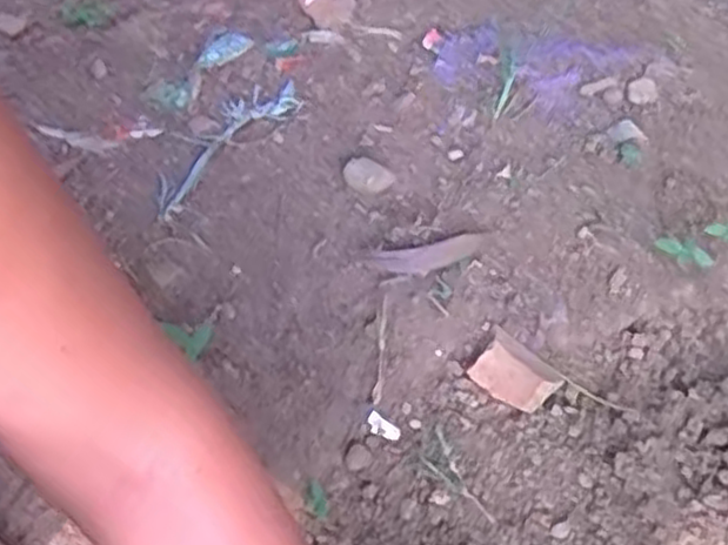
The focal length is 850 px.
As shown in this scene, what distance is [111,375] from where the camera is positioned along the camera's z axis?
28.4 cm

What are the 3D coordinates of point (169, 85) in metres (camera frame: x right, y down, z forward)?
(-0.184, -0.178, 0.803)

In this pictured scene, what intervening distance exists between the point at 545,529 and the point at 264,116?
1.390 ft

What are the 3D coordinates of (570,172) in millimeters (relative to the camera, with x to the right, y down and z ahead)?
(166, -81, 679)

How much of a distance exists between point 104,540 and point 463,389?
0.297 meters

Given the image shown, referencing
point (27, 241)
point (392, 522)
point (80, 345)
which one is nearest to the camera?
point (27, 241)

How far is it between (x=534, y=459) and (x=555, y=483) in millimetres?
19

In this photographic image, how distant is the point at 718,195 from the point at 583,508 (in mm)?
286

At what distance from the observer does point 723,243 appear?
24.45 inches

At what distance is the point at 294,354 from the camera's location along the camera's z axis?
59.6 cm

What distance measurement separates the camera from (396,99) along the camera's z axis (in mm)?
746

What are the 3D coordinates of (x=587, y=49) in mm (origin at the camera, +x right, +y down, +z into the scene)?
(201, -201, 763)

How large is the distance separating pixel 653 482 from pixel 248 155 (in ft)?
1.363

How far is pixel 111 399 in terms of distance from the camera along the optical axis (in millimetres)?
286

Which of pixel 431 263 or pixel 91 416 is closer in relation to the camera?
pixel 91 416

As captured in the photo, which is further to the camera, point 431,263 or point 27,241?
point 431,263

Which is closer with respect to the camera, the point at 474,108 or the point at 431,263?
the point at 431,263

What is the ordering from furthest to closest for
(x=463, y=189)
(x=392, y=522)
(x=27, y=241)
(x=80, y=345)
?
(x=463, y=189) → (x=392, y=522) → (x=80, y=345) → (x=27, y=241)

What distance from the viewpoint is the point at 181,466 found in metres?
0.314

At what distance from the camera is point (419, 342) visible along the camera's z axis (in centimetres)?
58.5

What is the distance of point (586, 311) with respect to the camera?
1.987 ft

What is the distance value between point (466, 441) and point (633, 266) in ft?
0.610

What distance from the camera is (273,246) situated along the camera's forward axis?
65.9 centimetres
